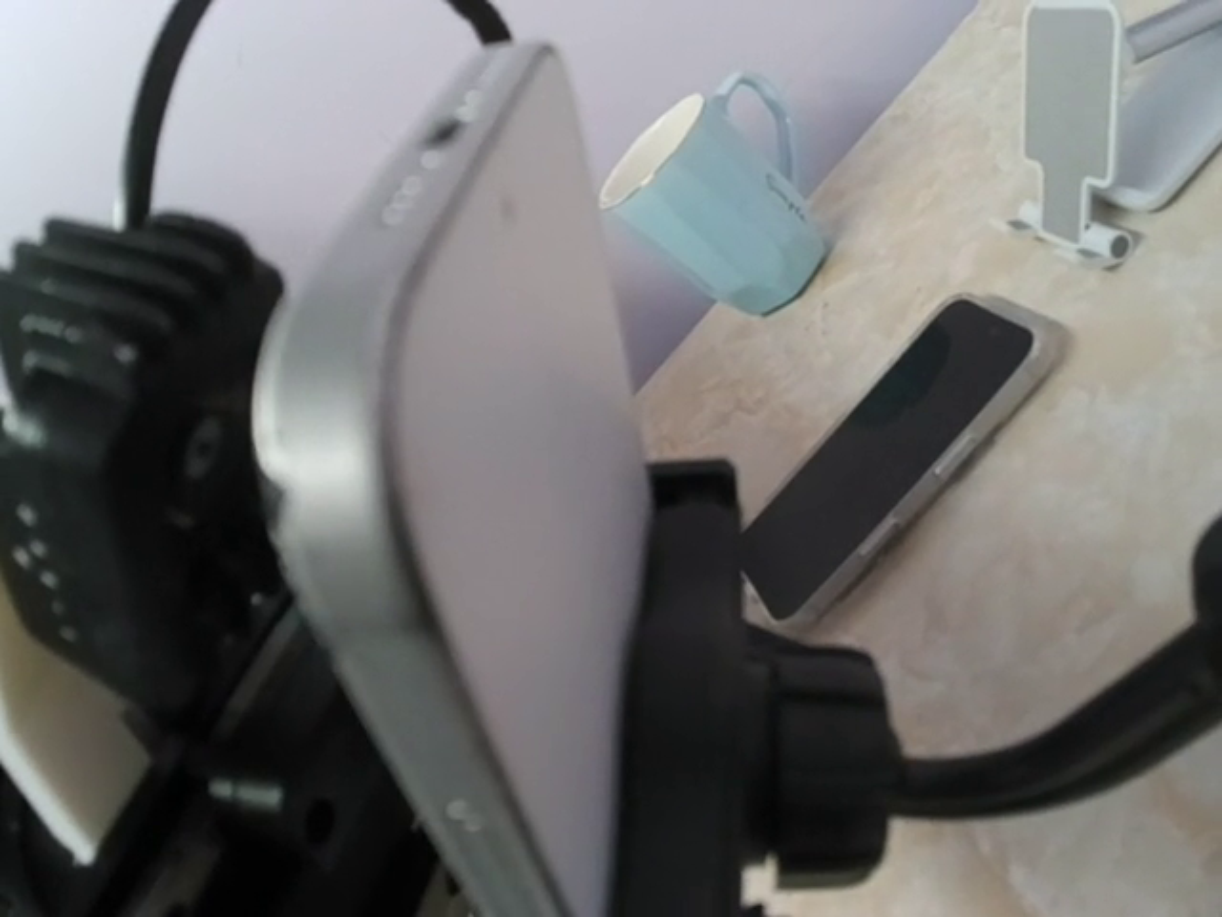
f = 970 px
What would the coordinates of the phone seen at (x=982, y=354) be in the camera's reference frame (x right, y down, z forward), in mm? 145, -40, 355
Express the location of the pale blue cup relative to the camera as a 3D vector in mm, with the axes being x right, y down, z forward. 47, -136, 482
